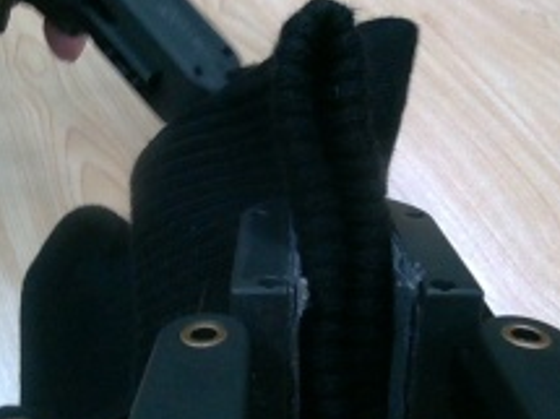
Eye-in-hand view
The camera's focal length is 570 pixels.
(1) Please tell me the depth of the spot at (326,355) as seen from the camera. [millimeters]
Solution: Approx. 82 mm
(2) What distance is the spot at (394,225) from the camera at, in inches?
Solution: Approx. 4 in
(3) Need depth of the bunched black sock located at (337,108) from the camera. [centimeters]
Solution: Approx. 9 cm
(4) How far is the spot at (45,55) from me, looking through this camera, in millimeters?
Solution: Approx. 343 mm
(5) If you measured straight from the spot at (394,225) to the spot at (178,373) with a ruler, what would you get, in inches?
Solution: Approx. 2 in
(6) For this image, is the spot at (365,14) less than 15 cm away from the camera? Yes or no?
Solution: No
